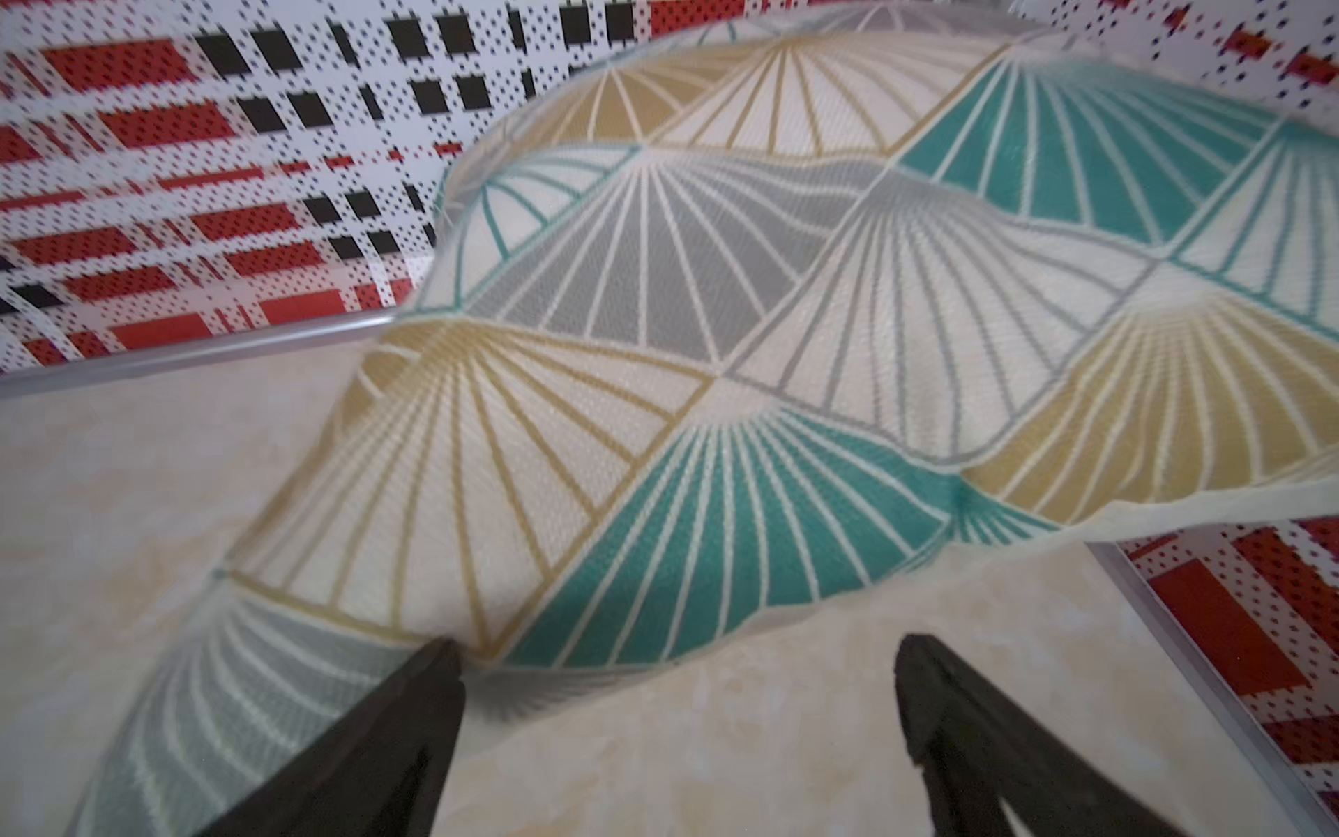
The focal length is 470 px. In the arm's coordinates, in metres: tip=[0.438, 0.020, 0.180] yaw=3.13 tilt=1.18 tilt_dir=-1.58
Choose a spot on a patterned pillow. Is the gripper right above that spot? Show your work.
Patterned pillow: pixel (876, 283)
Spot straight below the gripper: (677, 776)
Offset right in the image ≈ 0.041 m
Offset up in the image ≈ 0.055 m
Image right, in the arm's axes = (cos(yaw), sin(yaw)) = (cos(3.13), sin(3.13)) = (-1.000, 0.012)
Image up, in the arm's axes = (-sin(yaw), cos(yaw)) = (-0.012, -1.000)
Move = offset right × image right + offset up × image up = 0.041 × (-1.000, 0.012) + 0.055 × (-0.012, -1.000) = (-0.042, -0.055) m
Target = tip + move = (0.438, 0.020) + (-0.042, -0.055) = (0.396, -0.035) m
Length of the move = √((-0.042)² + (-0.055)²) = 0.069 m
Lined up (within 0.02 m)? 0.069 ≥ 0.02, so no
